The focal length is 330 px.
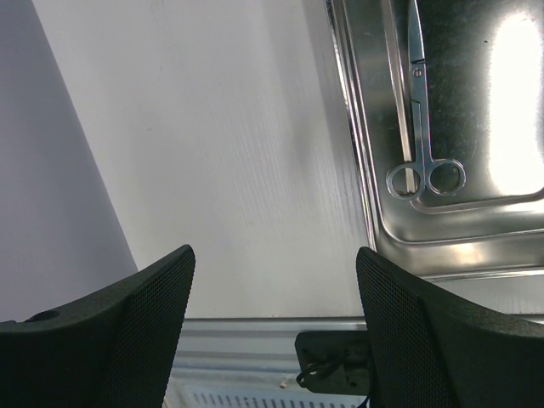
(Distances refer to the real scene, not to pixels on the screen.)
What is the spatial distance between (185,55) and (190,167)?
0.091 metres

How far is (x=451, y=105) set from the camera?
0.220m

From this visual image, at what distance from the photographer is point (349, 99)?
23.6 centimetres

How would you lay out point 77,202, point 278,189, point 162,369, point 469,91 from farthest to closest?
point 77,202 > point 278,189 > point 469,91 > point 162,369

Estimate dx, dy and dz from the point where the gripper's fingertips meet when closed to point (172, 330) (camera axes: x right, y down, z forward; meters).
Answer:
(-0.037, 0.024, -0.031)

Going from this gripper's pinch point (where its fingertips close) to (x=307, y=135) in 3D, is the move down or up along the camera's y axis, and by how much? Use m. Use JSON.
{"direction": "up", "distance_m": 0.075}

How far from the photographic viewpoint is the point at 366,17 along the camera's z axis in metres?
0.215

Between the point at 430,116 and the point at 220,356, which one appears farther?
the point at 220,356

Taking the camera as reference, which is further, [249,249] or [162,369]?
[249,249]

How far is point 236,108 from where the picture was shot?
26.3cm

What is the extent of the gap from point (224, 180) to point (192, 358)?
0.224 metres

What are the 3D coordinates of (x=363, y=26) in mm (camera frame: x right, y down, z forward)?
(57, -119, 218)

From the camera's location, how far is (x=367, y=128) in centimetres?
24.0

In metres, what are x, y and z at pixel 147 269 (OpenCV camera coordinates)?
(-0.044, 0.021, 0.112)

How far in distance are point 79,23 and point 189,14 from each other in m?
0.103

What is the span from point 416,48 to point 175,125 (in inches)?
7.63

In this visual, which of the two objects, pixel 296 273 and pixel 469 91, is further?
pixel 296 273

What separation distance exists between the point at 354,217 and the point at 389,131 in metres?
0.072

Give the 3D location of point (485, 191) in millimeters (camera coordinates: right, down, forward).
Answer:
(148, -11, 233)

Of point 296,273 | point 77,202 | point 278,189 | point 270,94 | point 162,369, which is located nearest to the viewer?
point 162,369

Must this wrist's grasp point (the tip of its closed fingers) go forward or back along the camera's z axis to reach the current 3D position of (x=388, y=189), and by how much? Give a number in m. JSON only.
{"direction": "forward", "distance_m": 0.101}

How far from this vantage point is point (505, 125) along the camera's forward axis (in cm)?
21.5

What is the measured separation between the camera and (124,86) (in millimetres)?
283

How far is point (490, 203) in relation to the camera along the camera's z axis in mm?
235

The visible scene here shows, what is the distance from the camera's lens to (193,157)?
0.949 feet

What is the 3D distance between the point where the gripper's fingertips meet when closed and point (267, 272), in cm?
16.8
